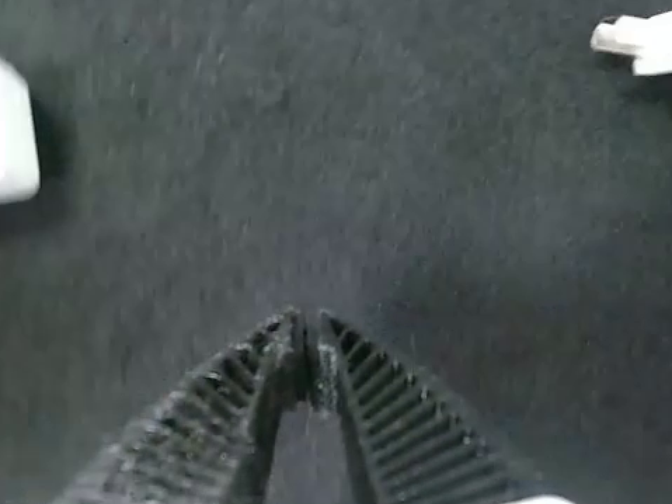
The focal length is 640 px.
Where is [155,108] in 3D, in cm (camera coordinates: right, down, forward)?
(-4.7, -3.7, 16.8)

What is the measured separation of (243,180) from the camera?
16.5cm

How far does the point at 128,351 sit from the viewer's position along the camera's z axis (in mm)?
161

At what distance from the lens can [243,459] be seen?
0.087 metres

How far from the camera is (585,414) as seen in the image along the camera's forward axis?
0.512ft

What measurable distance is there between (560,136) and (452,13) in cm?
4.4

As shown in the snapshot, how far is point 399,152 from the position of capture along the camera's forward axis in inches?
6.50

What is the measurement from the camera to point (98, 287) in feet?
0.536

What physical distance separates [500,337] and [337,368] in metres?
0.062

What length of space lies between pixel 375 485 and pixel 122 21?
0.140 metres

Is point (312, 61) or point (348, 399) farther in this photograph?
point (312, 61)

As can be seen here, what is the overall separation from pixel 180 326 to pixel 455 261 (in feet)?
0.234

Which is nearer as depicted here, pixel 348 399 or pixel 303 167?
pixel 348 399

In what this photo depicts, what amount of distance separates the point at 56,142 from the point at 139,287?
0.044 m

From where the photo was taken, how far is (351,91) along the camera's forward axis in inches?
6.59

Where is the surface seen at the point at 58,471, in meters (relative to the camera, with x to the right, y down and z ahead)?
(-0.068, 0.053, 0.159)

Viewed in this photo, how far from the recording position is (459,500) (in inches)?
3.30

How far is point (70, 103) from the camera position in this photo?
16.9cm

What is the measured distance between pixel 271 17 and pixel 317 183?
47 mm

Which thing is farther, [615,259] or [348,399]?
[615,259]

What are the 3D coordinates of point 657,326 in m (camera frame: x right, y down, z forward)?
(0.081, 0.019, 0.158)
